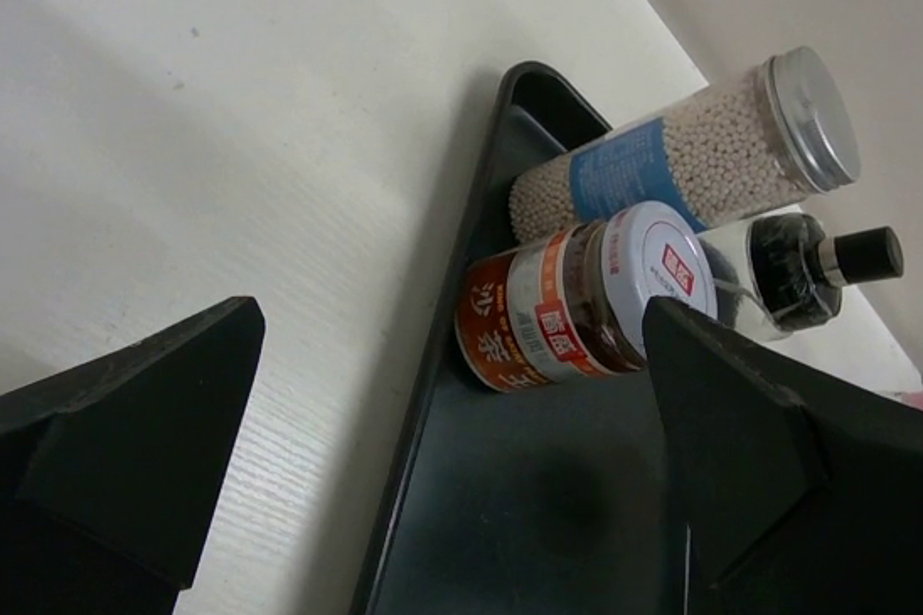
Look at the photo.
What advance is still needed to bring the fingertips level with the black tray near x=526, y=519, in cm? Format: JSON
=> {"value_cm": 0.5}
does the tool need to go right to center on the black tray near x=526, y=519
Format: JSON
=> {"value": true}
